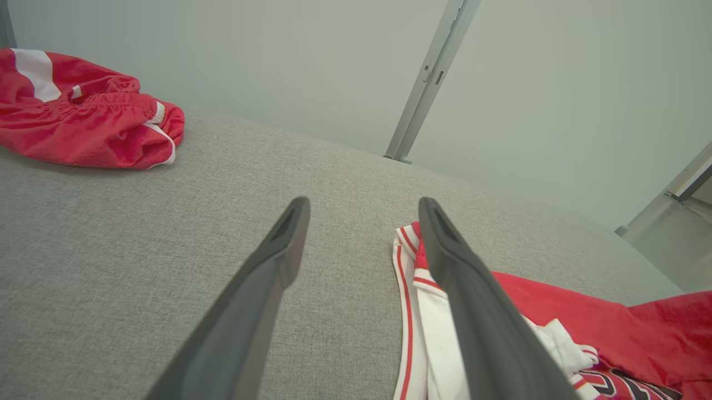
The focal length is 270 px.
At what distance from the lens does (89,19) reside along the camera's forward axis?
58.1 centimetres

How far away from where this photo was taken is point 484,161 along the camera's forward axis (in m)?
0.864

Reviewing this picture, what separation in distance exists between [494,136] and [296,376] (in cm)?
84.3

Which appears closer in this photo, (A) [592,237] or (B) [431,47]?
(A) [592,237]

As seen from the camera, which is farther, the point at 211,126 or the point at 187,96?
the point at 187,96

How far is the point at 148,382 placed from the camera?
0.142 metres

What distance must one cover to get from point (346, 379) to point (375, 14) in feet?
2.292

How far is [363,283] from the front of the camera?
9.12 inches

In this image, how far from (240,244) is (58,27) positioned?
0.812 m

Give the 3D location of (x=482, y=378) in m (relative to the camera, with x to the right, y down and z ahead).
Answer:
(0.028, 0.042, 0.059)

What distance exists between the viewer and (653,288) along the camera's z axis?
399 mm

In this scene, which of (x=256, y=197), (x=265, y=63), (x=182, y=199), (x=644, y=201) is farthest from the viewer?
(x=644, y=201)

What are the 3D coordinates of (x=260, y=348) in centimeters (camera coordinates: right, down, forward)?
(-2.3, 3.7, 6.3)

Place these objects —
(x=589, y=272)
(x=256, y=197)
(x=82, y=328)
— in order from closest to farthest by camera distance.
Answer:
(x=82, y=328)
(x=256, y=197)
(x=589, y=272)

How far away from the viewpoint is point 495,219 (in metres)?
0.401

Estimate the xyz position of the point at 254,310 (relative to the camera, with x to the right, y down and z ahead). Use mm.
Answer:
(-24, 29, 64)

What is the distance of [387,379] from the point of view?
18.1cm

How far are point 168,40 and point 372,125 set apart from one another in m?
0.537

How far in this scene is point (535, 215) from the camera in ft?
1.562

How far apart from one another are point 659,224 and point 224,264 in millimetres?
1531

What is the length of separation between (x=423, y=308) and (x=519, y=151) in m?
0.819

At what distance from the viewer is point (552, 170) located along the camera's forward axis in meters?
0.896

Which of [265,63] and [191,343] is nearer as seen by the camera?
[191,343]
